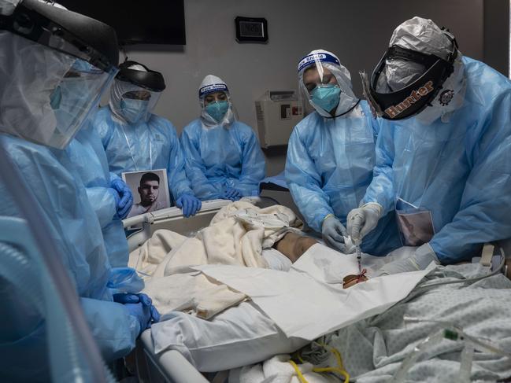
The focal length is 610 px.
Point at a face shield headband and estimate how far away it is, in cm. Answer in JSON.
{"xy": [413, 90], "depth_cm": 186.4}
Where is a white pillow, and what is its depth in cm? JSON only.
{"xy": [224, 338], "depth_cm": 163.4}
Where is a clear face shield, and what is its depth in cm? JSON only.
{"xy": [76, 99], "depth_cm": 151.7}
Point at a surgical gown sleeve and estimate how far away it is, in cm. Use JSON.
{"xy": [305, 182], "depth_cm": 264.3}
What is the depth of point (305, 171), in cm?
266.1
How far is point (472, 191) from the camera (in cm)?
193.2
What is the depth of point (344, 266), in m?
2.147
